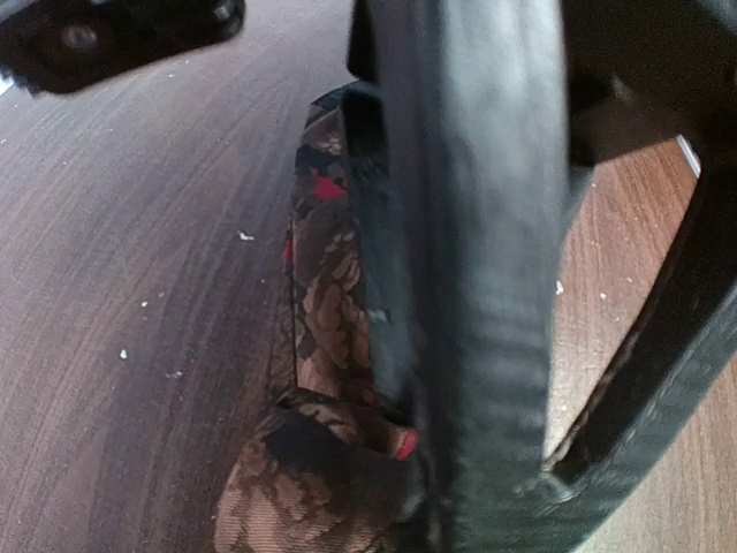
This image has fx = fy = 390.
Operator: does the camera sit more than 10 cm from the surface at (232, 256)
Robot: Yes
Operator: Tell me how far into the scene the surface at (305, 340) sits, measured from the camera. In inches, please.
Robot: About 4.7 in from the camera.
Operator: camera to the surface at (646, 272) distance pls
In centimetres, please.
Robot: 14.7 cm.
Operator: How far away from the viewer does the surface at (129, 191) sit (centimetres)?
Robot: Around 16.6 cm.
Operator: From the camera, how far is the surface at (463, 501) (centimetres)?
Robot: The camera is 3.4 cm from the surface at (463, 501).
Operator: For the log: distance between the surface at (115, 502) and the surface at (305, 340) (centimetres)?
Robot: Looks like 8.6 cm.
